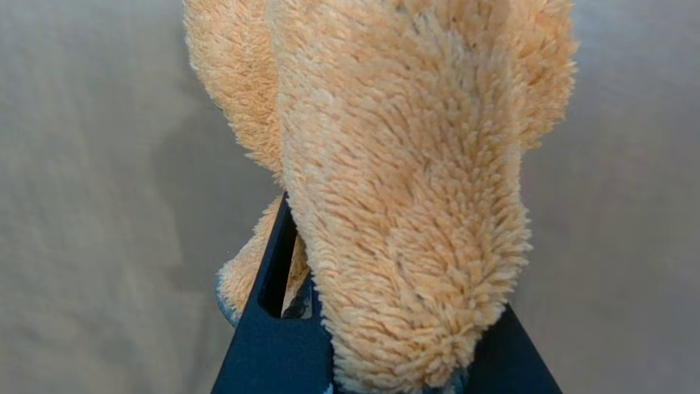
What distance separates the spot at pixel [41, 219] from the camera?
Approximately 0.189 m.
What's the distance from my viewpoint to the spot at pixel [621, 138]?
Maybe 0.161 m.
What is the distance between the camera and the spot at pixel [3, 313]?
Somewhere near 0.209 m.
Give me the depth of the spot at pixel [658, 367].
0.201 m from the camera.
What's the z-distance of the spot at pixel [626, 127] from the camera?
Approximately 0.160 m.
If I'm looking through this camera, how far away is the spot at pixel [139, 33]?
It's 0.156 m away.
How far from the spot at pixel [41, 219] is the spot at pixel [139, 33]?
approx 0.094 m
